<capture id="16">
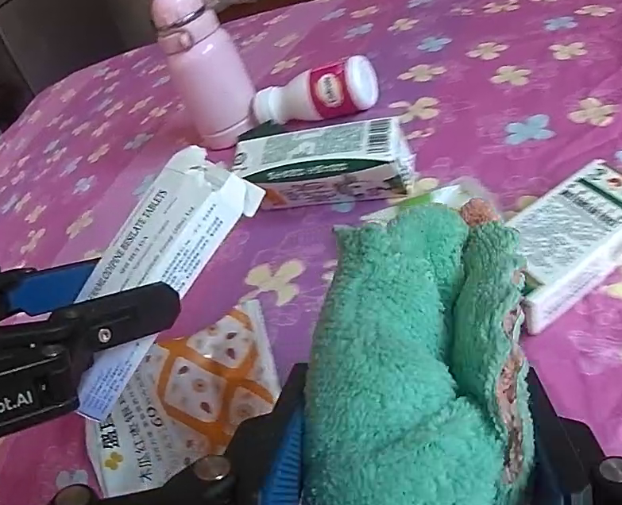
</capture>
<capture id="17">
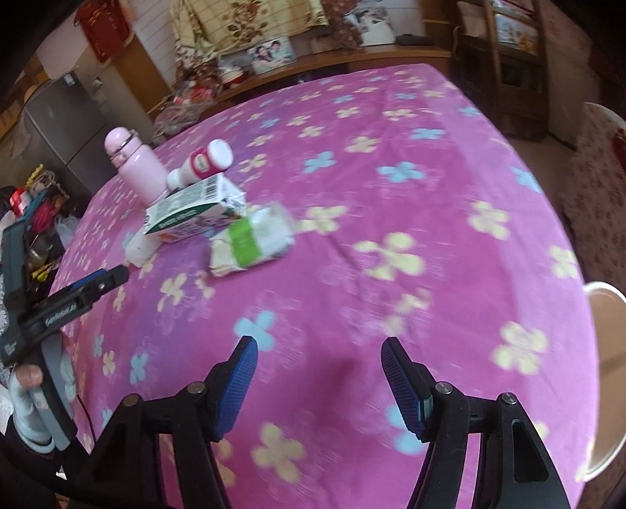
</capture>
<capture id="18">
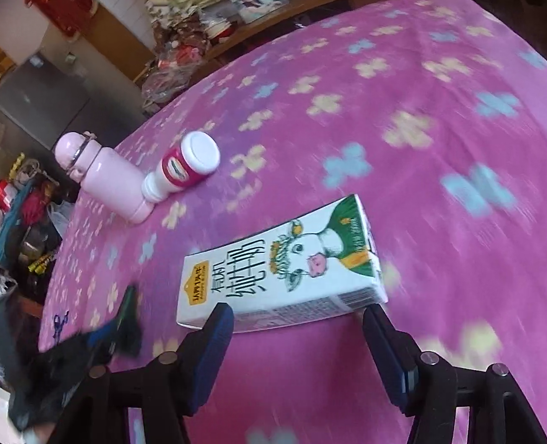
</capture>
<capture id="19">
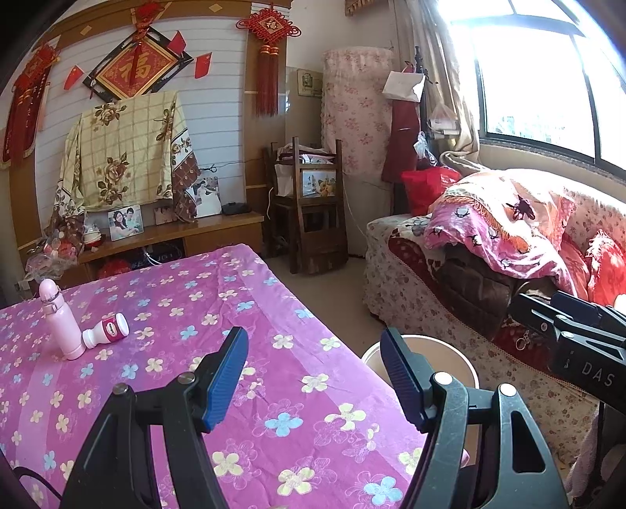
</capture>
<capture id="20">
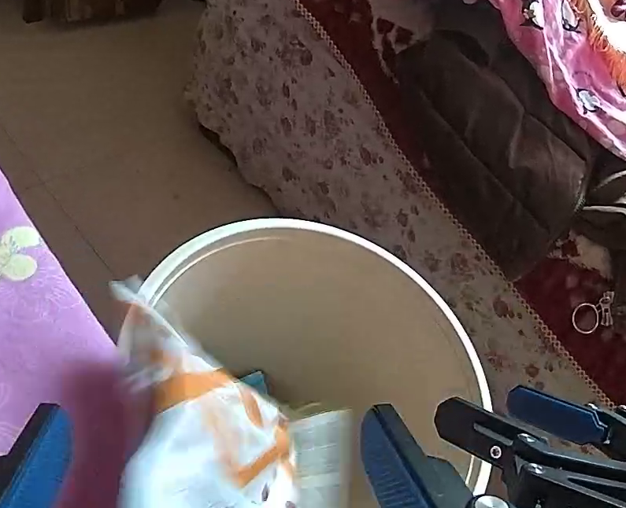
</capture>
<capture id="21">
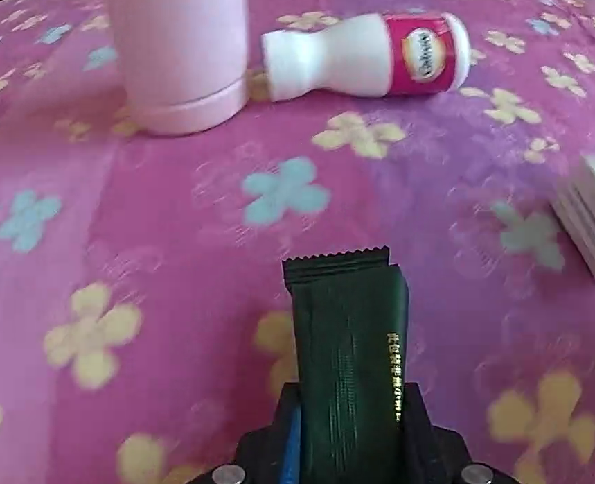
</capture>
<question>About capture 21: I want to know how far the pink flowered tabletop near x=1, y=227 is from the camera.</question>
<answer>17.7 cm</answer>
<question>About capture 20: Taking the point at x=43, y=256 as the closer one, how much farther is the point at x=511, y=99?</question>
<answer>32.7 cm</answer>
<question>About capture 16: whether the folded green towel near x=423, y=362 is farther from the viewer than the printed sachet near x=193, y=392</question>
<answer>no</answer>
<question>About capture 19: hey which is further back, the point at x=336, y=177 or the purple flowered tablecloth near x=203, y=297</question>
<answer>the point at x=336, y=177</answer>
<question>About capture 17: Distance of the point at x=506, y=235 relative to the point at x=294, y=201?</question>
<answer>19.5 cm</answer>
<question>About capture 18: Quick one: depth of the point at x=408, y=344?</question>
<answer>7.5 cm</answer>
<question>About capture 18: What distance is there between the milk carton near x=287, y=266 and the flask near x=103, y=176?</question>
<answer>27.2 cm</answer>
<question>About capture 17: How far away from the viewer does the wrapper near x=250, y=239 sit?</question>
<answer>19.3 cm</answer>
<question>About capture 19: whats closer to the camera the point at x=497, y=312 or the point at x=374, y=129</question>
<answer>the point at x=497, y=312</answer>
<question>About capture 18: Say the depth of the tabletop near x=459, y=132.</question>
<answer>13.5 cm</answer>
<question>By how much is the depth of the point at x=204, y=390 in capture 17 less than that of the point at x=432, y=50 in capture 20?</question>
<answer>42.8 cm</answer>
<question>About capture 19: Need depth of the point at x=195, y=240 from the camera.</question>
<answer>135.8 cm</answer>
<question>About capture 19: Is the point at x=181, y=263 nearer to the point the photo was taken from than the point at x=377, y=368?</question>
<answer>no</answer>
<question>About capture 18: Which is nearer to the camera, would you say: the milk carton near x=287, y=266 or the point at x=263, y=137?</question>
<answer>the milk carton near x=287, y=266</answer>
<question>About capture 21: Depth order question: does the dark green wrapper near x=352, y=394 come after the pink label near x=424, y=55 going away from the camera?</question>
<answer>no</answer>
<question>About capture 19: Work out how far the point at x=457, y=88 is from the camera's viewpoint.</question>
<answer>103.1 cm</answer>
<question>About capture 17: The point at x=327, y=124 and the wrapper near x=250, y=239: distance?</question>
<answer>22.9 cm</answer>
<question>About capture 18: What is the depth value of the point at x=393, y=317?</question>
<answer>11.1 cm</answer>
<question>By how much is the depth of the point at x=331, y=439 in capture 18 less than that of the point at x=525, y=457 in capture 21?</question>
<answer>2.0 cm</answer>
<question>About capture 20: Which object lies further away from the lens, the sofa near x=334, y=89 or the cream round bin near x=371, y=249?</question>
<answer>the sofa</answer>
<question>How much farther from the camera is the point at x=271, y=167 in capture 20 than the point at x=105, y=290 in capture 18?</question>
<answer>51.9 cm</answer>
